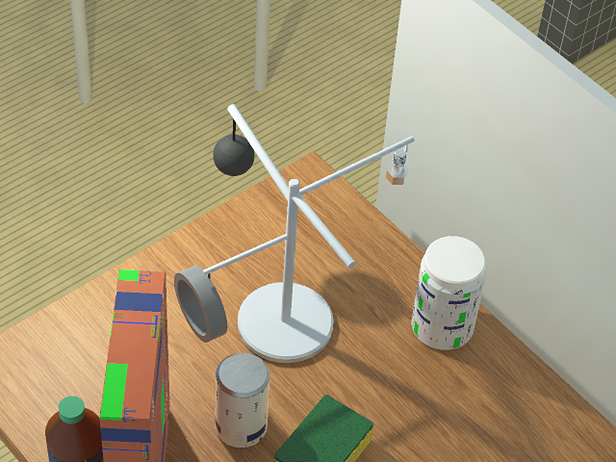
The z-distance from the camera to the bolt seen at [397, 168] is two hundred centimetres.
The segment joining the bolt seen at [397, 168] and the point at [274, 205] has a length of thirty centimetres.
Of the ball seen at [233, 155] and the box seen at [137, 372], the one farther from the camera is the ball.
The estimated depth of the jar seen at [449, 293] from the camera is two hundred one centimetres.
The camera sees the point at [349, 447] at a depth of one hundred ninety-six centimetres.
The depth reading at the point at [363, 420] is one hundred ninety-nine centimetres.
